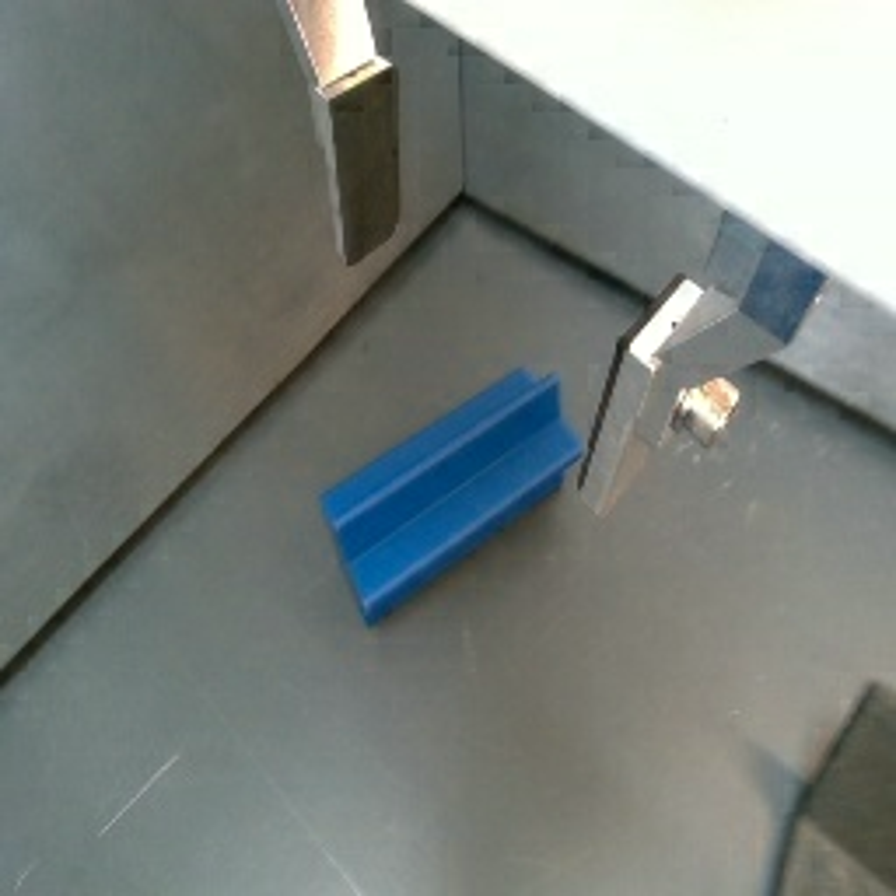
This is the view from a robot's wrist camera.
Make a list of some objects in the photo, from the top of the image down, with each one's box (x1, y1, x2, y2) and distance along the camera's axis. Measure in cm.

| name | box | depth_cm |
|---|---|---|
| blue plastic block | [704, 214, 826, 343] | 9.0 |
| blue plastic block | [322, 371, 581, 623] | 21.2 |

